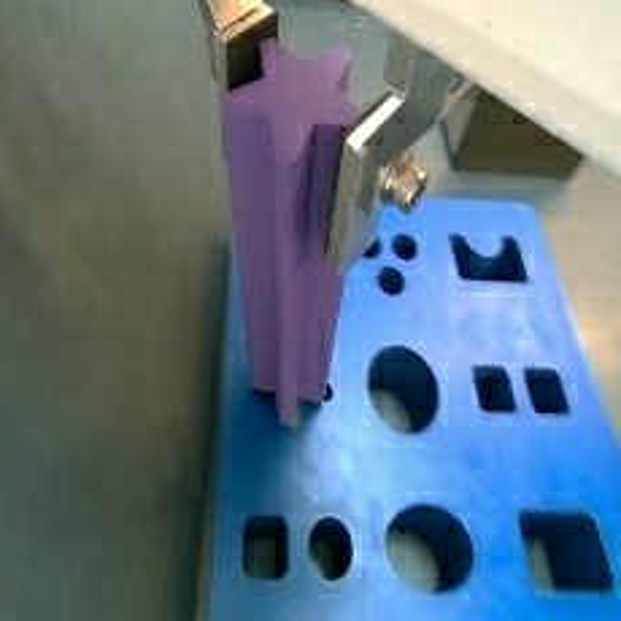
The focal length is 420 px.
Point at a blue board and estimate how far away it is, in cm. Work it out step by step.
Location: (468, 471)
Endpoints: (222, 409), (603, 409)
Span in pixels = 603 - 222 = 381 px
Real span ≈ 22.7 cm
Depth = focal length × real span / span in pixels = 420 × 22.7 / 381 = 25.0 cm
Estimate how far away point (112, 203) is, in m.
0.263
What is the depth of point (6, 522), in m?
0.175
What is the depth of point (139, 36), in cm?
32.3
